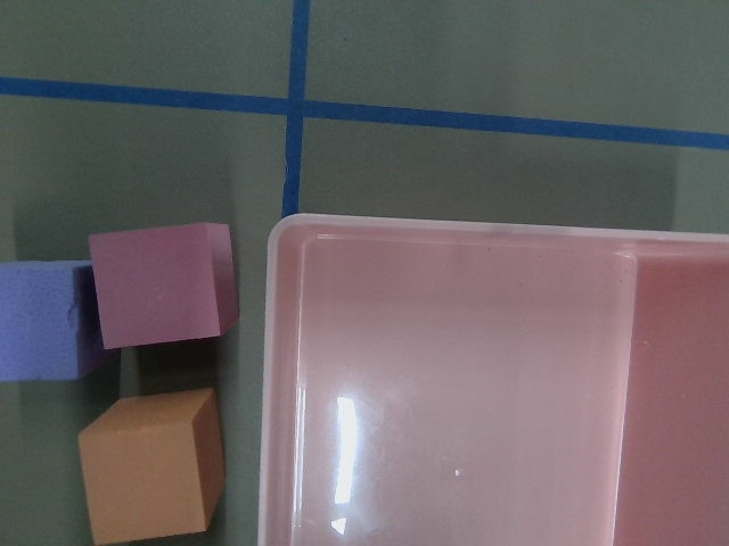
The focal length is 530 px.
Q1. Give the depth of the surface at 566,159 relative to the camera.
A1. 34.2 centimeters from the camera.

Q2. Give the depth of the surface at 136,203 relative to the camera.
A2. 32.2 centimeters from the camera.

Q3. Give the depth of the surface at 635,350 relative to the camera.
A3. 34.8 centimeters from the camera.

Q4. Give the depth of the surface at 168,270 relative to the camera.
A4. 27.1 centimeters from the camera.

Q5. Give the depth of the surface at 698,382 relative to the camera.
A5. 29.9 centimeters from the camera.

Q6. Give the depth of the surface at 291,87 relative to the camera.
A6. 32.4 centimeters from the camera.

